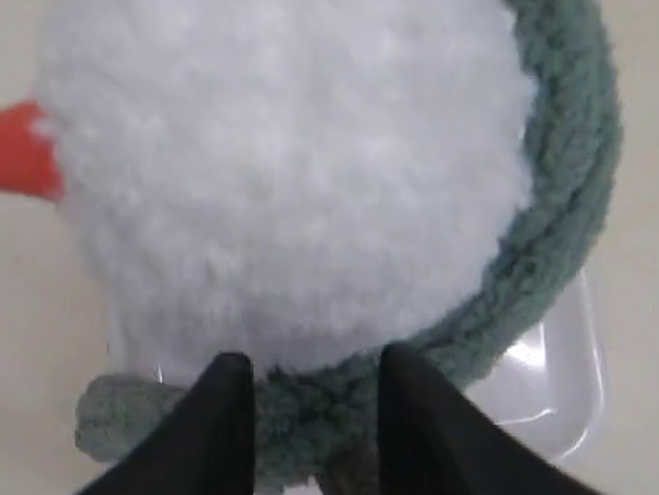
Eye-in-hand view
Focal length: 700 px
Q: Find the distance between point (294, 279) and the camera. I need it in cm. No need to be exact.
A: 11 centimetres
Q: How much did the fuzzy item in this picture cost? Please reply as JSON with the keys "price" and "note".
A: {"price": null, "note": "The photo doesn't show what it cost, so I can't tell."}
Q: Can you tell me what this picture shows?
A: A fluffy white plush item with grey-green fuzzy edging and a bit of red sits over a clear plastic tray or container, with dark gripper fingers in the foreground.
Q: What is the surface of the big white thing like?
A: It looks soft and fluffy, like plush fur.
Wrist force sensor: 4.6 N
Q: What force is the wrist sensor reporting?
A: The wrist force sensor reports 4.6 N.
